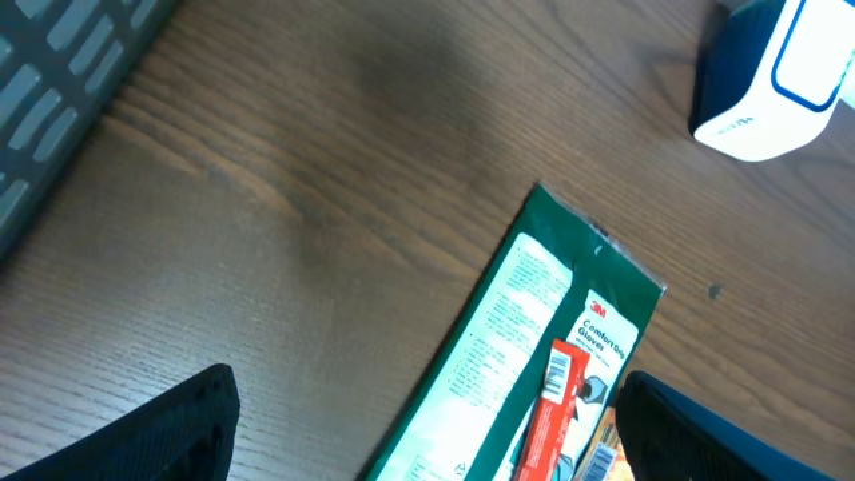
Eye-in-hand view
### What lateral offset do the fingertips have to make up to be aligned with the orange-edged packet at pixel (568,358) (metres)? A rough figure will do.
0.10 m to the right.

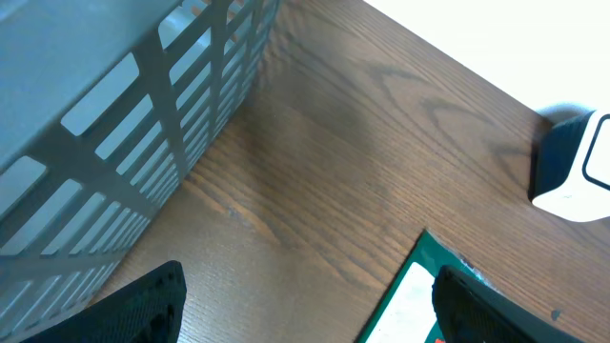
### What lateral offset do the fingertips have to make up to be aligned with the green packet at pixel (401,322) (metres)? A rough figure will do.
0.10 m to the right.

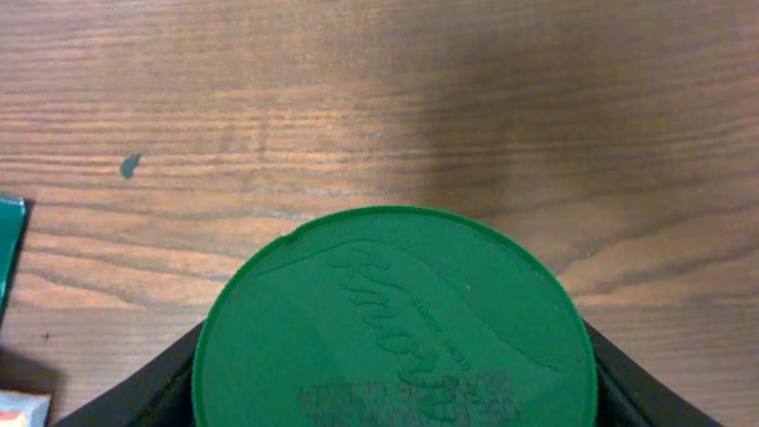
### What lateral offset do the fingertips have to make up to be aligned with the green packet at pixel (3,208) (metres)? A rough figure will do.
0.23 m to the left.

